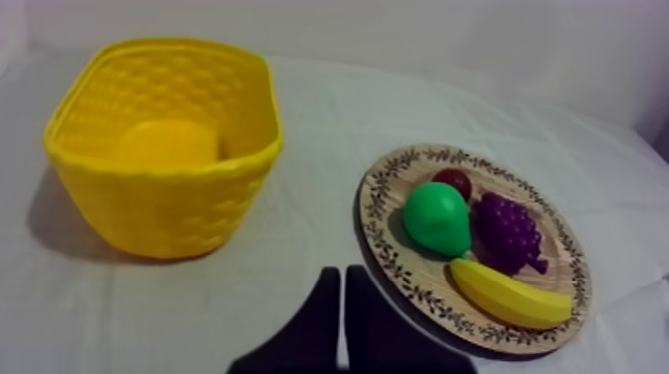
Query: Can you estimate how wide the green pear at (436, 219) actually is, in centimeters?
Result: 6.7cm
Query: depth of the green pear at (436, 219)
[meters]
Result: 0.365m
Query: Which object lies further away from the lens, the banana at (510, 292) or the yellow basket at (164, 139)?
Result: The yellow basket
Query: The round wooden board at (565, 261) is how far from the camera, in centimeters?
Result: 43.3cm
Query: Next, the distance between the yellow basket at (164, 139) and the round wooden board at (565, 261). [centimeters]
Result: 52.4cm
